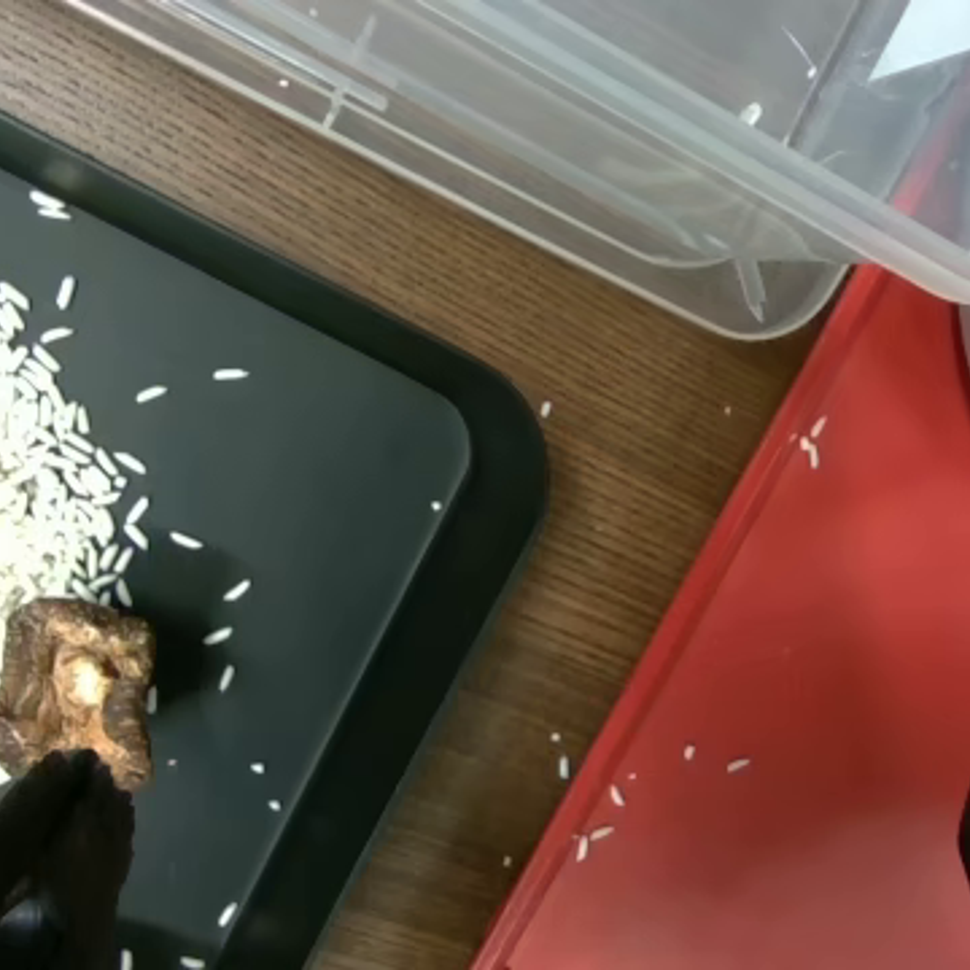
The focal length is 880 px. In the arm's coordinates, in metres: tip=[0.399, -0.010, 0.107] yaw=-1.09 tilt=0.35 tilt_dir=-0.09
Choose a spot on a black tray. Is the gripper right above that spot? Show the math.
Black tray: at (330, 513)
Going straight down, the gripper lands at: (448, 552)
Error right in the image ≈ -0.026 m
Error up in the image ≈ 0.010 m
Image right, in the arm's axes = (cos(yaw), sin(yaw)) = (cos(-1.09), sin(-1.09)) = (0.462, -0.887)
Image up, in the arm's axes = (-sin(yaw), cos(yaw)) = (0.887, 0.462)
Move = error right * image right + error up * image up = -0.026 * (0.462, -0.887) + 0.010 * (0.887, 0.462) = (-0.003, 0.028) m
Goal = tip + move = (0.399, -0.010) + (-0.003, 0.028) = (0.396, 0.018) m
Length of the move = sqrt((-0.003)^2 + 0.028^2) = 0.028 m
Lined up (within 0.02 m)? 0.028 >= 0.02, so no
